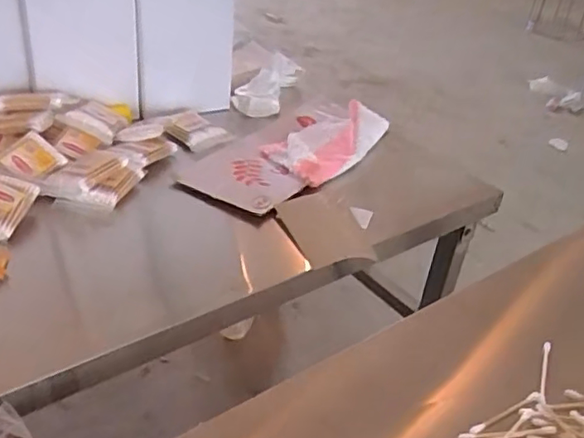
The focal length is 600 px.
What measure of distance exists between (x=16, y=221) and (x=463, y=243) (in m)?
0.542

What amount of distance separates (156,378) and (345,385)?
2.560ft

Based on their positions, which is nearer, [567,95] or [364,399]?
[364,399]

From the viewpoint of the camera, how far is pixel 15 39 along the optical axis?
70.8 centimetres

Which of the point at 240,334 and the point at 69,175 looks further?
the point at 240,334

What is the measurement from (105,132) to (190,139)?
0.117 m

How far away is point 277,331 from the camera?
3.769ft

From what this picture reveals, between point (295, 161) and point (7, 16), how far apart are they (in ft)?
1.238

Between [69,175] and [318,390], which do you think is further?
[318,390]

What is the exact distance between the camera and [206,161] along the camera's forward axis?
2.476ft

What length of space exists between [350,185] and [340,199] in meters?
0.077

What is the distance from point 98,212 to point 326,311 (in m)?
0.761

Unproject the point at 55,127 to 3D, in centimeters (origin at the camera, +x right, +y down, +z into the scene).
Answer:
(-28.8, -11.1, 72.3)

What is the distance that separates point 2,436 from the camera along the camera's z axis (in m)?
0.368

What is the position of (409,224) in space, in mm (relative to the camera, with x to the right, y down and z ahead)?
(132, 6, 669)

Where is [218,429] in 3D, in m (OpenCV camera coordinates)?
(-0.178, 0.509, 1.441)

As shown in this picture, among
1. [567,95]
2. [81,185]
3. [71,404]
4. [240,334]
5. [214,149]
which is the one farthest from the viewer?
[567,95]

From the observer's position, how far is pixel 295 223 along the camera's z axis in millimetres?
663

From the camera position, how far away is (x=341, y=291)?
1298 mm

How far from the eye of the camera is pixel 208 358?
1.146 m

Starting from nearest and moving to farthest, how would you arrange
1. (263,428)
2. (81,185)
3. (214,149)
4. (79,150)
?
(81,185), (79,150), (214,149), (263,428)

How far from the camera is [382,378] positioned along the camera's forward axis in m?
1.729

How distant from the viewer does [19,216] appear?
58.6 cm
